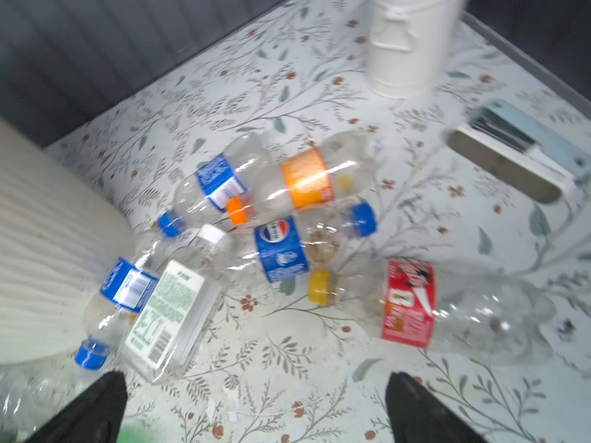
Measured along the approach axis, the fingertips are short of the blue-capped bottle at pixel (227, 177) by 23 cm.
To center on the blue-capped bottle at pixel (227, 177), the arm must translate left.
